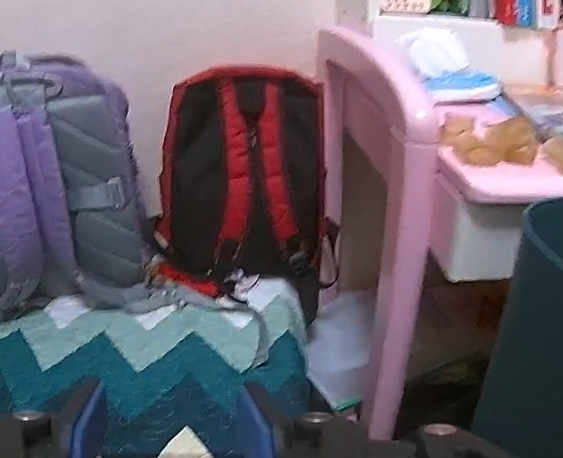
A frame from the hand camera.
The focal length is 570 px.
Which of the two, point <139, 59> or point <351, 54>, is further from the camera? point <139, 59>
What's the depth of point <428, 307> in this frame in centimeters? 107.5 cm
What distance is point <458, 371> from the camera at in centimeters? 97.1 cm
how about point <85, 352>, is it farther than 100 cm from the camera no
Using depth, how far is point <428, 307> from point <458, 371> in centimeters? 14.9 cm
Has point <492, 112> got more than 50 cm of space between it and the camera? yes
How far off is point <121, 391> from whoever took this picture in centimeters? 73.2 cm
